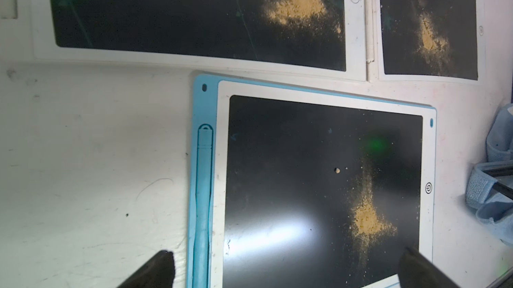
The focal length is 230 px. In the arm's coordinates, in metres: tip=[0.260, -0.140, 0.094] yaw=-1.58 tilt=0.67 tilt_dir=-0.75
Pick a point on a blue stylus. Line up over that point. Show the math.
Blue stylus: pixel (205, 132)
Spot straight below the gripper: (232, 202)
Gap right in the picture ≈ -0.018 m
Gap up in the picture ≈ 0.050 m
Picture right, in the arm's axes = (cos(yaw), sin(yaw)) = (cos(-1.58), sin(-1.58)) = (-0.009, -1.000)
Picture up, in the arm's axes = (-sin(yaw), cos(yaw)) = (1.000, -0.009)
Move = gap right × picture right + gap up × picture up = -0.018 × (-0.009, -1.000) + 0.050 × (1.000, -0.009) = (0.050, 0.018) m
Goal = tip + move = (0.260, -0.140) + (0.050, 0.018) = (0.310, -0.122) m
Length of the move = √(0.050² + 0.018²) = 0.053 m
Lined up to begin with (within 0.02 m)? 0.053 ≥ 0.02, so no
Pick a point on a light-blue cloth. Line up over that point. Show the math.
Light-blue cloth: pixel (494, 207)
Spot straight below the gripper: (232, 202)
Gap right in the picture ≈ 0.371 m
Gap up in the picture ≈ -0.052 m
Picture right, in the arm's axes = (cos(yaw), sin(yaw)) = (cos(-1.58), sin(-1.58)) = (-0.009, -1.000)
Picture up, in the arm's axes = (-sin(yaw), cos(yaw)) = (1.000, -0.009)
Move = gap right × picture right + gap up × picture up = 0.371 × (-0.009, -1.000) + (-0.052) × (1.000, -0.009) = (-0.055, -0.371) m
Goal = tip + move = (0.260, -0.140) + (-0.055, -0.371) = (0.205, -0.511) m
Length of the move = √((-0.055)² + (-0.371)²) = 0.375 m
Lined up to begin with (within 0.02 m)? 0.375 ≥ 0.02, so no
